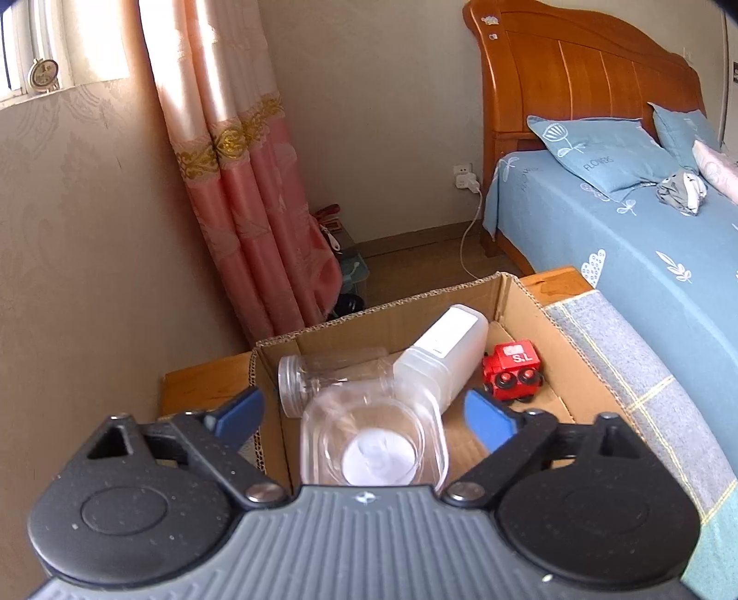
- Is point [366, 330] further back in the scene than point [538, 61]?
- no
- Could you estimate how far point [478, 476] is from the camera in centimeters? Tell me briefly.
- Its depth is about 6.4 centimeters.
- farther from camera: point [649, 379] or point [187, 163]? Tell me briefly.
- Looks like point [187, 163].
